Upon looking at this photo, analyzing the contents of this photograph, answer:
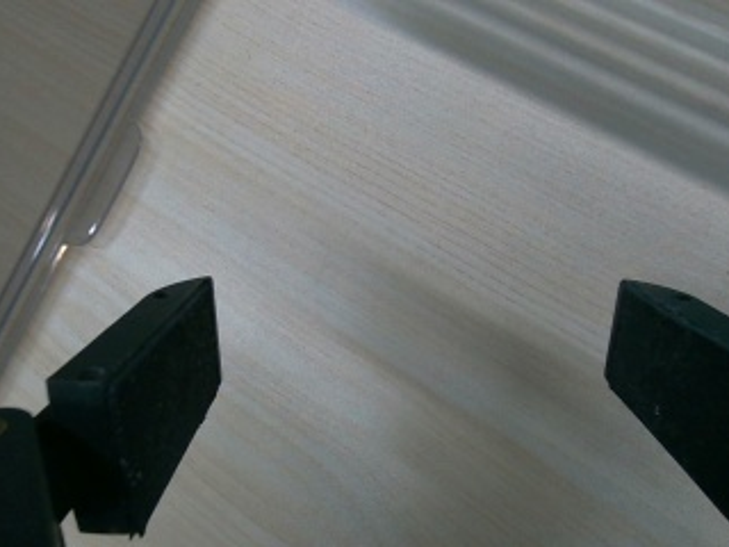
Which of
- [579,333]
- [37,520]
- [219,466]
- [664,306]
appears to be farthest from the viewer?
[219,466]

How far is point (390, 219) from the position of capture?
0.140 meters

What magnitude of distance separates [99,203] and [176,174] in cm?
2.9

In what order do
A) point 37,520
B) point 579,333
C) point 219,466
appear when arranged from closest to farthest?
1. point 37,520
2. point 579,333
3. point 219,466

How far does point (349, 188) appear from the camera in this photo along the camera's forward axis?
143 mm

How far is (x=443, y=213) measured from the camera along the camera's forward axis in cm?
13.7

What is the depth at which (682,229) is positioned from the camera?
0.404ft

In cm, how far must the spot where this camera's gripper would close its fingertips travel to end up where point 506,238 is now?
3.8

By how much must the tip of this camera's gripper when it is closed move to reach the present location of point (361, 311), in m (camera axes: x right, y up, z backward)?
(-0.011, -0.004, -0.028)

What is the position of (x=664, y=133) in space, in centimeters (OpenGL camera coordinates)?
(7.7, 3.6, -12.5)

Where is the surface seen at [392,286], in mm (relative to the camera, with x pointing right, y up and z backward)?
(8, -3, -139)

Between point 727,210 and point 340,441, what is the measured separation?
0.117m

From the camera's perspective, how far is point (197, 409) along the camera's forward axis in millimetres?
86

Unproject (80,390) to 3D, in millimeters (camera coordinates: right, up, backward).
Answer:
(-35, -14, -61)

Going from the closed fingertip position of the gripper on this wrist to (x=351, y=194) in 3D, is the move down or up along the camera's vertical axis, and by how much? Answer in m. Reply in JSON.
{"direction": "up", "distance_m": 0.029}

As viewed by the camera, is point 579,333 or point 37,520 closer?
point 37,520

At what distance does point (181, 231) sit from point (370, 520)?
0.102 m

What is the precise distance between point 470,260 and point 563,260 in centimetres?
2.4

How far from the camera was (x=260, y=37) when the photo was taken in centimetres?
15.1

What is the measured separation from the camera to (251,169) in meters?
0.150

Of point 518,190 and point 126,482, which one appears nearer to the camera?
point 126,482

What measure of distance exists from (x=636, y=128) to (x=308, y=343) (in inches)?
4.14

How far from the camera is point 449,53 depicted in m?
0.138

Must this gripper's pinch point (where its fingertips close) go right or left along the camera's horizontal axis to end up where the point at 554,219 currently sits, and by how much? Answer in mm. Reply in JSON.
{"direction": "right", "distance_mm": 40}

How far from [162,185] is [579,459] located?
0.144 m

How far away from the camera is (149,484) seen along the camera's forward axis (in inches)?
2.76

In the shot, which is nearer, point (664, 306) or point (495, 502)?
point (664, 306)
